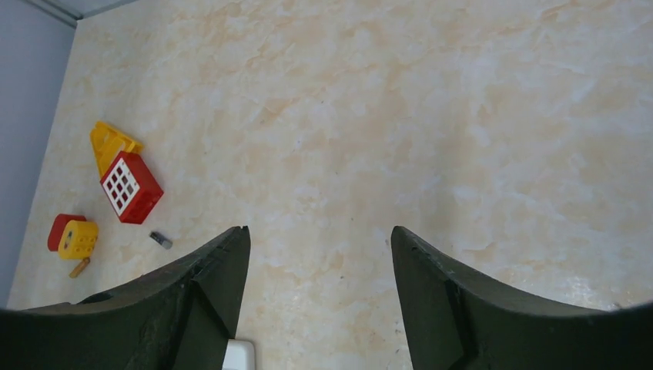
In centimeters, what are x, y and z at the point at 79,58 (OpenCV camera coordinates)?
(-51.6, -26.7, 68.7)

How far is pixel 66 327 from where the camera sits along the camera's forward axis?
0.148 ft

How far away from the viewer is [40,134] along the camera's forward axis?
2.347 feet

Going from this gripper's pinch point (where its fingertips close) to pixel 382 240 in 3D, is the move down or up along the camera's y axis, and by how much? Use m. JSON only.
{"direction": "down", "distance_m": 0.032}

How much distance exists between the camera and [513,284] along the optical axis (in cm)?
27.8

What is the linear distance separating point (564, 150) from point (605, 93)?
5.6 cm

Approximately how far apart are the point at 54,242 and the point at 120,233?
125 mm

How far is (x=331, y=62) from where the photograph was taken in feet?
1.318

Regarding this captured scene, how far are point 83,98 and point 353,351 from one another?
2.254 feet

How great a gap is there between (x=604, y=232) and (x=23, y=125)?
0.970 meters

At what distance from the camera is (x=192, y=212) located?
458 millimetres

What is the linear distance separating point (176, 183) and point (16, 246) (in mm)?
487

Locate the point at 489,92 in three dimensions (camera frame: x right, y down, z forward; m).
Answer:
(0.155, -0.090, 0.315)

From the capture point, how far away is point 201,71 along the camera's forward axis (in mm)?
505

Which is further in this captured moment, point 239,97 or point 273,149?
point 239,97

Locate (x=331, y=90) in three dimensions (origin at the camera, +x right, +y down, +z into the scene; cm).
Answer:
(0.6, -11.4, 39.4)

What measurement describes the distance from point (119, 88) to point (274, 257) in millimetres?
461

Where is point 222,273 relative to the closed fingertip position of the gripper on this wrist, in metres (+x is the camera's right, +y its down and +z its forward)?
(-0.030, 0.008, -0.040)

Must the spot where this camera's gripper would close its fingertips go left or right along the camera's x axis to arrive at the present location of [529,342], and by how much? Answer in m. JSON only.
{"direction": "right", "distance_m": 0.035}

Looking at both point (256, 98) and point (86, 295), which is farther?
point (86, 295)

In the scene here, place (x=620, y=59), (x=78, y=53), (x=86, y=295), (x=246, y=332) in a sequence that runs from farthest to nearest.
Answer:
(x=78, y=53), (x=86, y=295), (x=246, y=332), (x=620, y=59)

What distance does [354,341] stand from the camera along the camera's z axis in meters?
0.327

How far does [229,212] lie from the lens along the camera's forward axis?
42.8cm

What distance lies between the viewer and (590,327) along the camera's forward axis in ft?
0.136

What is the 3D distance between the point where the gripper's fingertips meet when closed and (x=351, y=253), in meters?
0.205

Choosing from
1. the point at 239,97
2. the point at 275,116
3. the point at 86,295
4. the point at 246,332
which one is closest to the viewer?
the point at 246,332

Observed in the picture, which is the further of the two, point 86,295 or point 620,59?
point 86,295
